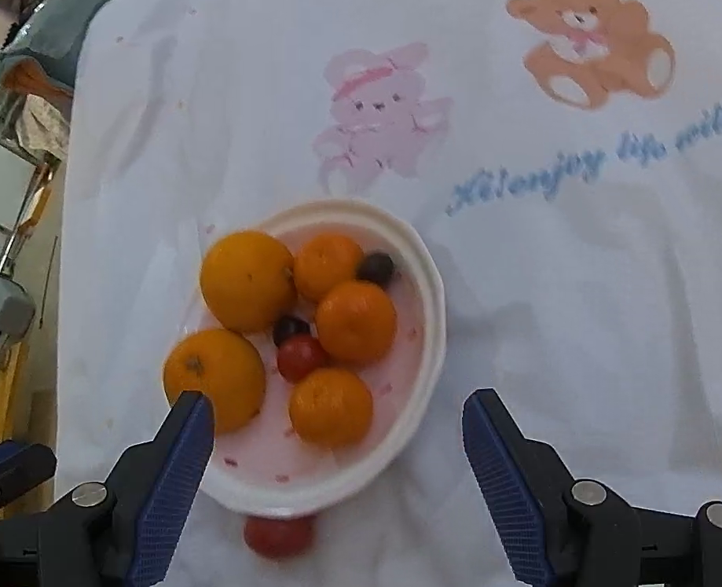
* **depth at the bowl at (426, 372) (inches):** 9
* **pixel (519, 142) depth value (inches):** 10
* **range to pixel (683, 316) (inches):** 7
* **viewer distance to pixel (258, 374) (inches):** 11
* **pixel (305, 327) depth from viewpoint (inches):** 11
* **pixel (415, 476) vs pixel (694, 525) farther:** pixel (415, 476)
